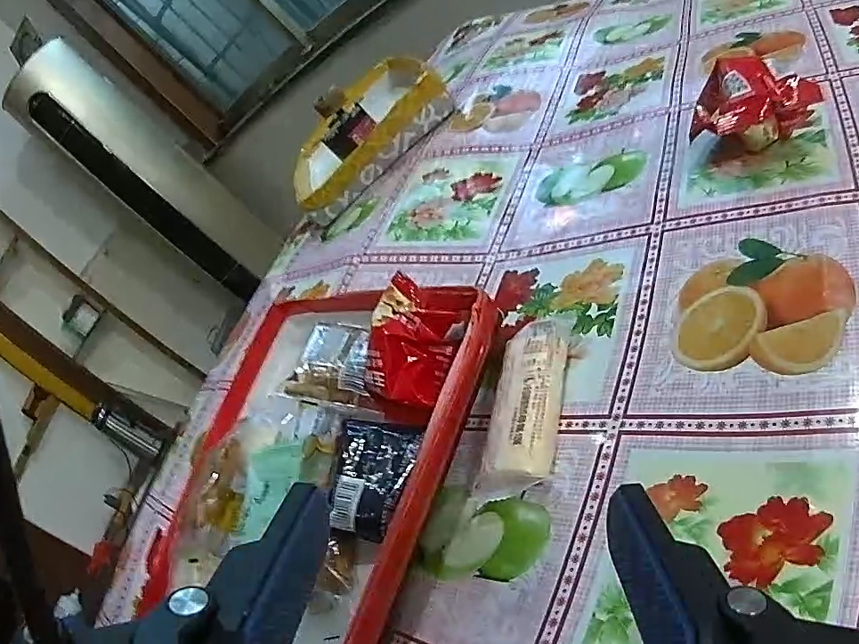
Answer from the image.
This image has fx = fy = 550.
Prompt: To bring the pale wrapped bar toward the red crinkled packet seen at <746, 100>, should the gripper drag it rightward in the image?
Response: yes

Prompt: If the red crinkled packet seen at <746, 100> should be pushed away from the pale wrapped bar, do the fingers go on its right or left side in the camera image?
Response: left

